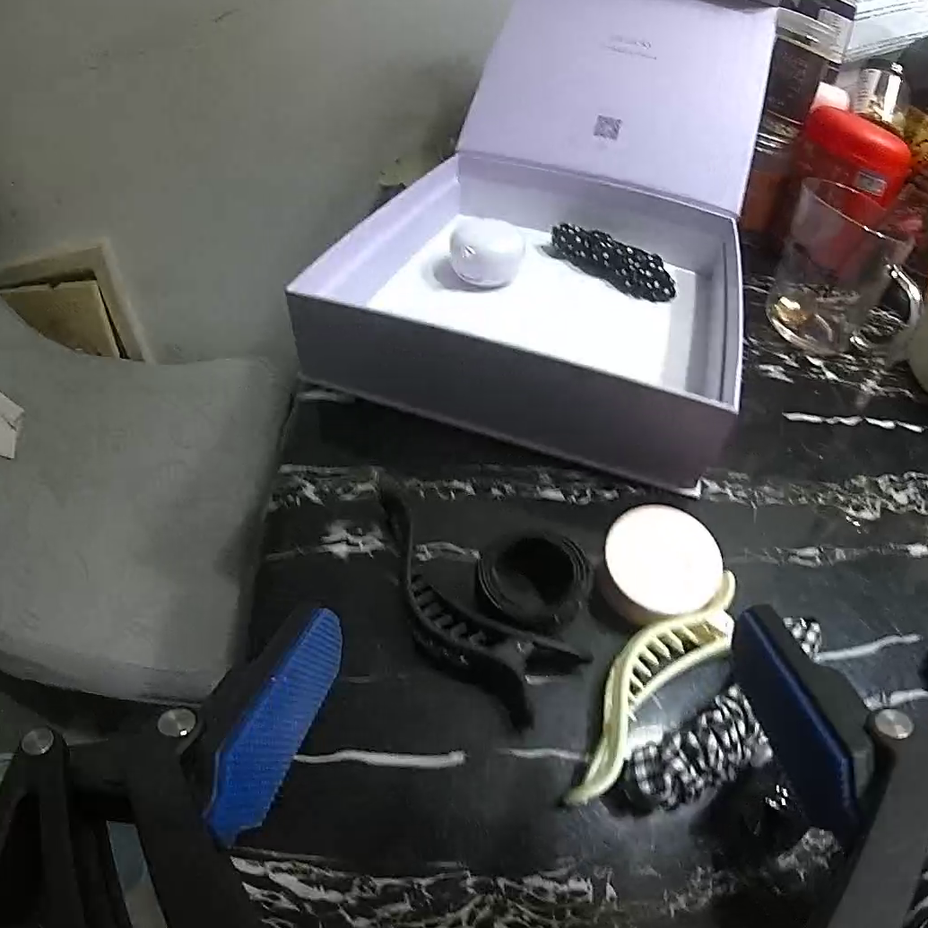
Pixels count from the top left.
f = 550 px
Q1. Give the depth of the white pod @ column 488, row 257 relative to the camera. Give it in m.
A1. 0.336 meters

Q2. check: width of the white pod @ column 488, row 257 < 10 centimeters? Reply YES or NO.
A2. YES

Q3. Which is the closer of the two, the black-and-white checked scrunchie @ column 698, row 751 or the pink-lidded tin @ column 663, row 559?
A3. The black-and-white checked scrunchie

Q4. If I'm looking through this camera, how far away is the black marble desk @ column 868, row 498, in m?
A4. 0.282 meters

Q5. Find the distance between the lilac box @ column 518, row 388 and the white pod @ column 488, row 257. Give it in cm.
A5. 13.0 centimeters

